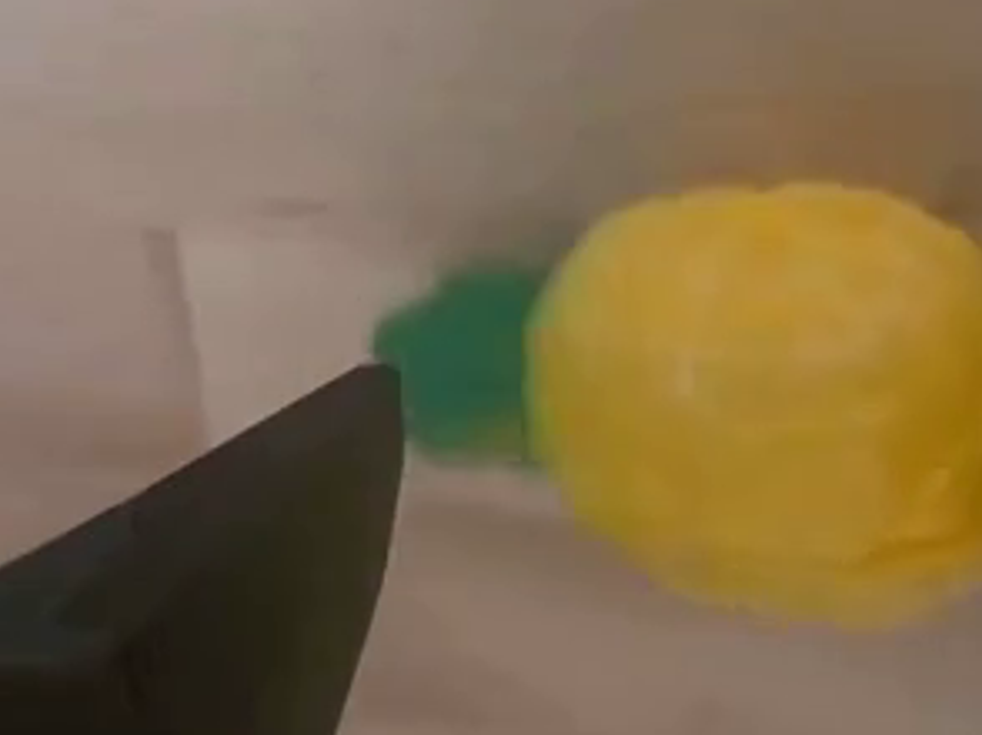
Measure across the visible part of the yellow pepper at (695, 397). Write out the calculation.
Physical span ≈ 4.7 cm
Edge pixels: (691, 190), (699, 595)
Span in the image = √((699 − 691)² + (595 − 190)²) = 405 px
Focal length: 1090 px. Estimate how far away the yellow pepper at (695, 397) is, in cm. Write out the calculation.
Distance = focal length × physical span ÷ span in the image = 1090 × 4.7 ÷ 405 = 12.6 cm
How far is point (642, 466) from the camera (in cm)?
12.2
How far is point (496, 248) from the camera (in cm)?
15.1
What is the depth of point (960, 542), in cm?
12.6
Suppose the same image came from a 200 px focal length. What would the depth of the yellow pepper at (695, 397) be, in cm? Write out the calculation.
Distance = focal length × physical span ÷ span in the image = 200 × 4.7 ÷ 405 = 2.3 cm
